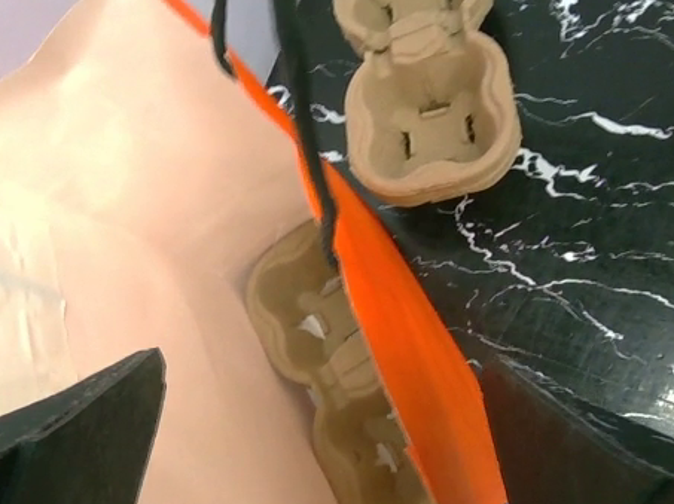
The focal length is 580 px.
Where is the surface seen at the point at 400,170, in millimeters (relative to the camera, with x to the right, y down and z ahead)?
(43, -55, 400)

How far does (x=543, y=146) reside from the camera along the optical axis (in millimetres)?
406

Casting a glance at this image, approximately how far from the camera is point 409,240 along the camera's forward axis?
1.388 ft

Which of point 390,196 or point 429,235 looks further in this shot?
point 429,235

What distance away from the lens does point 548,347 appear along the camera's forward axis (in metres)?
0.368

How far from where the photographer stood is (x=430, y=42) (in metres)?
0.382

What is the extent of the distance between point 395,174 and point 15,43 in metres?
0.233

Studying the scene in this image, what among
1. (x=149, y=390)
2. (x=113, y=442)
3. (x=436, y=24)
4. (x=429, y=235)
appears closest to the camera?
(x=113, y=442)

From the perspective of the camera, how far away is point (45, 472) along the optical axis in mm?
85

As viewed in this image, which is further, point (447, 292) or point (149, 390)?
point (447, 292)

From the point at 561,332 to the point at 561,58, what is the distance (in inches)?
7.66

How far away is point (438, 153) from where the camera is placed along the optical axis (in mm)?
406

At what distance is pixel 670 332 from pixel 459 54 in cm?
21.6

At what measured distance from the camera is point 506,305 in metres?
0.385

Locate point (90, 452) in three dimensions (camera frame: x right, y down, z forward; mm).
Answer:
(-44, 36, 101)

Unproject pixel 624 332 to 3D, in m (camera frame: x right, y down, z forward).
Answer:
(0.177, 0.050, 0.354)

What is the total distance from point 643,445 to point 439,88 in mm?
349

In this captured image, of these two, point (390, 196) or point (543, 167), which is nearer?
point (390, 196)

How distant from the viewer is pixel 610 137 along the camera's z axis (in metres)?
0.390

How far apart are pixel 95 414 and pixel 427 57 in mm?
337

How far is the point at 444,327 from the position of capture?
1.288 ft

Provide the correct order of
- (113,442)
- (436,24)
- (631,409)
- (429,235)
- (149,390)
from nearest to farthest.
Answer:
(113,442), (149,390), (631,409), (436,24), (429,235)

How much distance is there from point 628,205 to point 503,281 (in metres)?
0.091
